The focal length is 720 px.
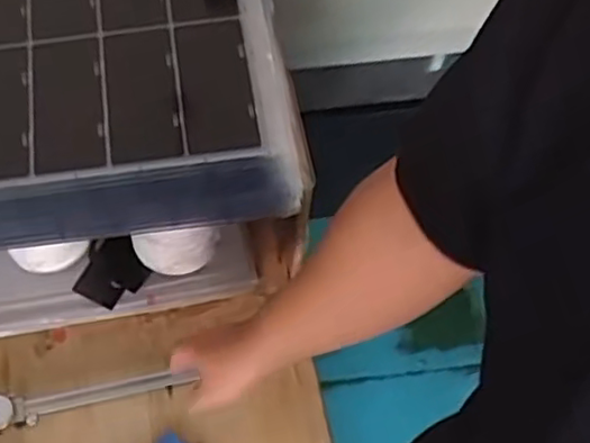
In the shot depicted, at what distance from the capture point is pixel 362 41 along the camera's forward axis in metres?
0.888

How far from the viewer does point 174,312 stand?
0.799m

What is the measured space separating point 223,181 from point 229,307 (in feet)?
0.852

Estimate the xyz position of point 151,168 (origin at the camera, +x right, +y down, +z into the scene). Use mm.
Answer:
(-110, -39, 545)

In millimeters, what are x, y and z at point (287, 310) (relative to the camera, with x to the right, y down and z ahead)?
(-7, 68, 540)

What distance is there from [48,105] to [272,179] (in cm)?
24.6

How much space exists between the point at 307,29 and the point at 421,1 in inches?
5.15

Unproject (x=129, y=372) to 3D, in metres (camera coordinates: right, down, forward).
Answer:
(-0.187, 0.171, 0.784)

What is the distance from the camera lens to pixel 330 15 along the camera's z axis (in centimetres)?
83.9

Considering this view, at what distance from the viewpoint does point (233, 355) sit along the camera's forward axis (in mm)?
588

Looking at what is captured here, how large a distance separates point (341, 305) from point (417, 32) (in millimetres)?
482

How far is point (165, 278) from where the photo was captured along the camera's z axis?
0.794 metres

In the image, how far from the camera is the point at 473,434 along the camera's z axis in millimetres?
367

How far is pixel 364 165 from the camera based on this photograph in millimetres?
1212

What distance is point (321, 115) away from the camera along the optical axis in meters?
1.131

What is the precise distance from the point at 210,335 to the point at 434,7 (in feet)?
1.538

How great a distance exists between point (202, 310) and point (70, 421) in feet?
0.622

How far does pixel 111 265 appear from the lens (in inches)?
31.58
